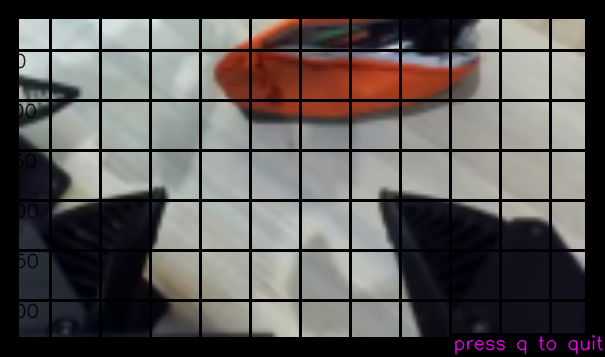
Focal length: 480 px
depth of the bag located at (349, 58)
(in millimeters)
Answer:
Its depth is about 386 mm.
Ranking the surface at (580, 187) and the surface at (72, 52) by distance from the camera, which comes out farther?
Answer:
It's the surface at (72, 52).
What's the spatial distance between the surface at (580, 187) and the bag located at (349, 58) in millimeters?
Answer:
I get 228 mm.
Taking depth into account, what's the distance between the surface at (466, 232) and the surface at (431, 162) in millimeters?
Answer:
Around 309 mm.
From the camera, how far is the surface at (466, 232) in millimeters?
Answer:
Looks like 150 mm.
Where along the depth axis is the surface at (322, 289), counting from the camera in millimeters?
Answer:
Its depth is about 457 mm.
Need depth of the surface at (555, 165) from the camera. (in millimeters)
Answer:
Roughly 432 mm from the viewpoint.
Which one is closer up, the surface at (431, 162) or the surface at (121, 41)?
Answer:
It's the surface at (431, 162).
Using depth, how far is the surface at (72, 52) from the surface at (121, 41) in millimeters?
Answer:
About 62 mm apart.
